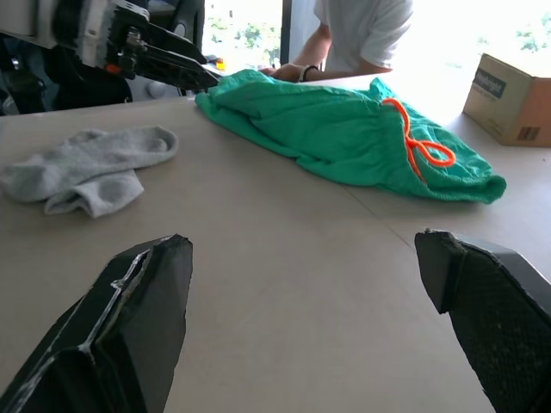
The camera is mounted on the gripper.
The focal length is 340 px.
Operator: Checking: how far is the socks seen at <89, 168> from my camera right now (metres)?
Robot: 0.345
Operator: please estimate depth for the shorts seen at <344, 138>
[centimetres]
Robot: 37.3
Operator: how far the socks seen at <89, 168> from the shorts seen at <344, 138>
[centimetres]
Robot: 27.3
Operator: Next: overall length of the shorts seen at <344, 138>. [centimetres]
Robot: 38.1
